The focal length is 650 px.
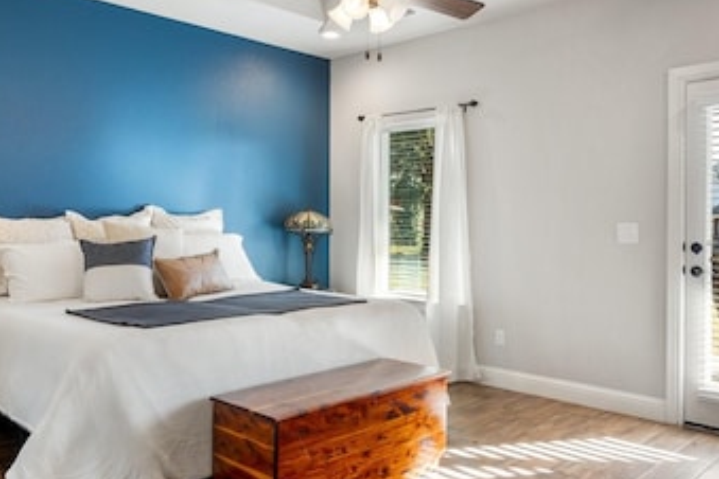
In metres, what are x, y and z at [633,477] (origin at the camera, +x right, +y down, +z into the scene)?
(1.30, 1.13, 3.06)

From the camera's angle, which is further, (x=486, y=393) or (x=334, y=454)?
(x=486, y=393)

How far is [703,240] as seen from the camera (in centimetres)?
374

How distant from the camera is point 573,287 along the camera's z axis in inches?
171

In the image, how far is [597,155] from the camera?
165 inches

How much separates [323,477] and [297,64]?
402 cm

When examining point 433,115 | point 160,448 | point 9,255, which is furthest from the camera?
point 433,115

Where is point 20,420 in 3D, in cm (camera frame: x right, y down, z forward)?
(-146, 78, 282)

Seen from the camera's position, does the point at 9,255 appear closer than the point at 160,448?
No

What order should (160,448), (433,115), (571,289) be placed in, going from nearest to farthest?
(160,448) < (571,289) < (433,115)

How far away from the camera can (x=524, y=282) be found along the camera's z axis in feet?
15.1

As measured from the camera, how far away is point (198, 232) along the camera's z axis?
463cm

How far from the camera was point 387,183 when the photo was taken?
554 centimetres

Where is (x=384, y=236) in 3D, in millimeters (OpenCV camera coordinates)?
(218, -28, 5521)

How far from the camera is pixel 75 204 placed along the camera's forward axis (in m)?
4.37

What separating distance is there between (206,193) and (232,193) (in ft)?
0.77

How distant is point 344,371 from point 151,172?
97.2 inches

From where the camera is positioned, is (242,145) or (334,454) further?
(242,145)

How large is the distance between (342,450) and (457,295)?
2401 mm

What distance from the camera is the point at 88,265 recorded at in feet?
12.3

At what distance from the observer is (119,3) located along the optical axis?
4481 millimetres

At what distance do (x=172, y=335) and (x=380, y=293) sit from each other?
2977mm

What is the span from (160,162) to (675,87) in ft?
11.5
